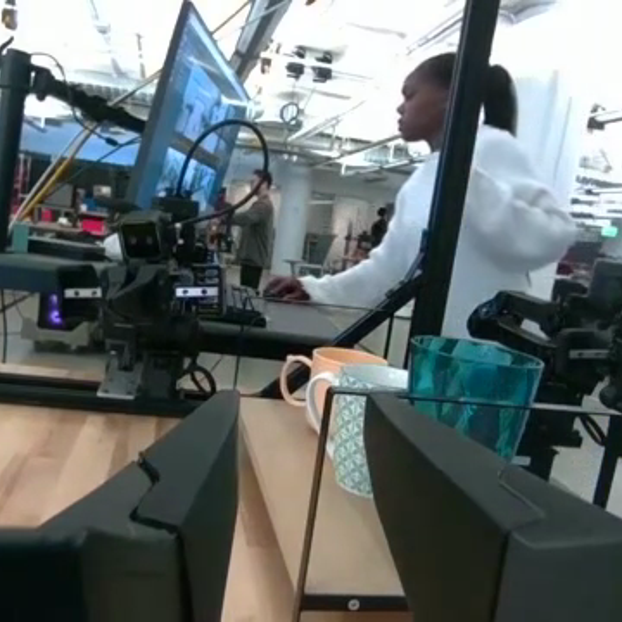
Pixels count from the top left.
Q: The teal tumbler located at (465, 370): still ahead of the fingertips after they advance 0.5 m in the direction they face? Yes or no?
A: No.
Q: Relative to my gripper, is the teal tumbler located at (465, 370) on the left or the right? Answer in a sentence.
A: To center on the teal tumbler located at (465, 370), the arm must translate right.
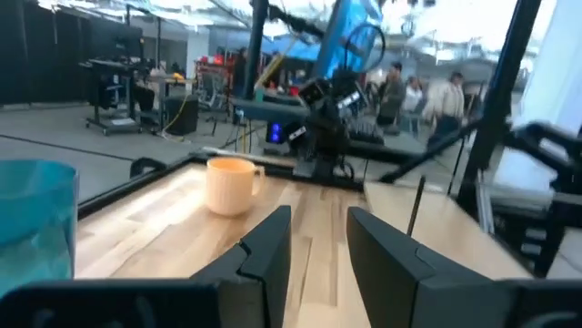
Q: The mug located at (231, 195): still ahead of the fingertips after they advance 0.51 m in the direction they face? Yes or no?
A: No.
Q: Relative to my gripper, is the mug located at (231, 195) on the left or the right? Answer in a sentence.
A: To center on the mug located at (231, 195), the arm must translate left.
